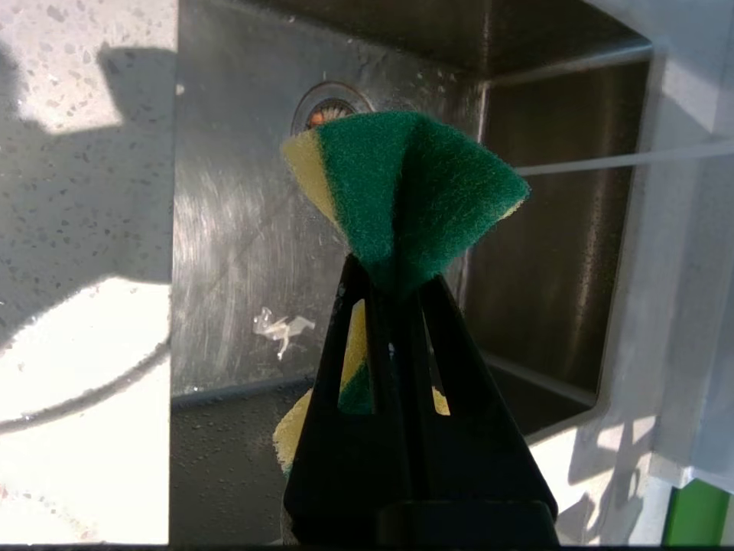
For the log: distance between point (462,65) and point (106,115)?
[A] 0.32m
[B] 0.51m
B
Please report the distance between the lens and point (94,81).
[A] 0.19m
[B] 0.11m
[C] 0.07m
A
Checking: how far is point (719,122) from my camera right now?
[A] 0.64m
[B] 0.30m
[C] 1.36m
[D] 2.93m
A
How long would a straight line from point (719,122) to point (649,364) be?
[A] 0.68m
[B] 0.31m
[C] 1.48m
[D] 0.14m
B
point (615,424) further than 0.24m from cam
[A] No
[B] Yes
B
